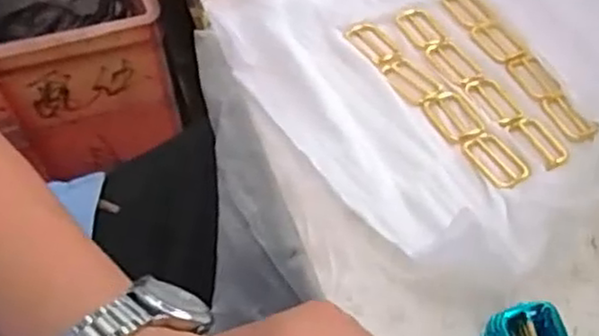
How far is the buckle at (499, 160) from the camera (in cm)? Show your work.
Edge pixels: (470, 137), (518, 184)
True size ≈ 4.5 cm
Size in pixels = √((518 - 470)² + (184 - 137)²) = 67 px
Focal length ≈ 690 px
Distance = focal length · true size / size in pixels = 690 · 4.5 / 67 = 46.3 cm
